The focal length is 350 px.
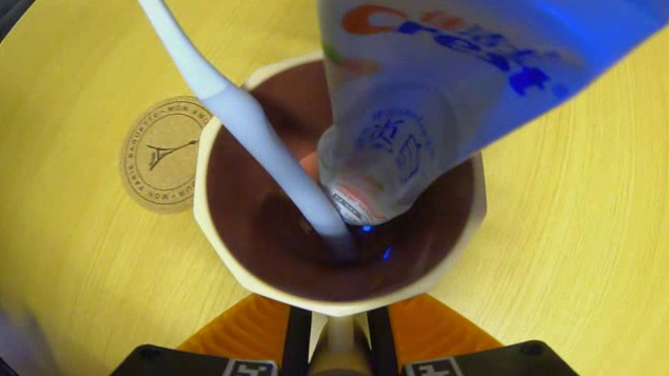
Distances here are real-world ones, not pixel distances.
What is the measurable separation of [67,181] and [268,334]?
0.805 ft

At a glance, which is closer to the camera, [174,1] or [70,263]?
[70,263]

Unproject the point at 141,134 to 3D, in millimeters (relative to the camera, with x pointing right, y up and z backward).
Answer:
(-146, 40, -223)

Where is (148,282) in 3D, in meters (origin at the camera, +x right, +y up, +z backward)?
(-0.126, -0.081, -0.202)

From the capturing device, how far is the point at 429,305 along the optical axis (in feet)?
0.380

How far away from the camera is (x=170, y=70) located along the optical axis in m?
0.232

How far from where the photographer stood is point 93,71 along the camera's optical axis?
24.5cm

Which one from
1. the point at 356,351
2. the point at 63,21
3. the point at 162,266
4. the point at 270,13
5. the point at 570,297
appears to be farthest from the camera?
the point at 63,21

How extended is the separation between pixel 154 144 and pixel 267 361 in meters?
0.200

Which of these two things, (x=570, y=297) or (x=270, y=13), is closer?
(x=570, y=297)

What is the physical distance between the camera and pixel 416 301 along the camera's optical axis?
12.0 cm

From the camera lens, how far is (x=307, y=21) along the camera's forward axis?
22.5cm

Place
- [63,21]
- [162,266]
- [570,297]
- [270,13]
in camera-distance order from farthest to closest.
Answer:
[63,21]
[270,13]
[162,266]
[570,297]

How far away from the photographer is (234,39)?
230 mm

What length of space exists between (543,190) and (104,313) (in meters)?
0.323

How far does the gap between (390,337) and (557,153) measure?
0.564ft

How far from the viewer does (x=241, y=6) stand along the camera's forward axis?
0.236m

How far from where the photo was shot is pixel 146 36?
0.243 meters

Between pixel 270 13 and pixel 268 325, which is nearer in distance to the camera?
pixel 268 325

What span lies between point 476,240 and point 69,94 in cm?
37.0

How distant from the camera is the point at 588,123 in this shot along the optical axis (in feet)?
0.606

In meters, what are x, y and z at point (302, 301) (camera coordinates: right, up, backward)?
(-0.010, -0.043, -0.107)

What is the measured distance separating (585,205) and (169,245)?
273mm
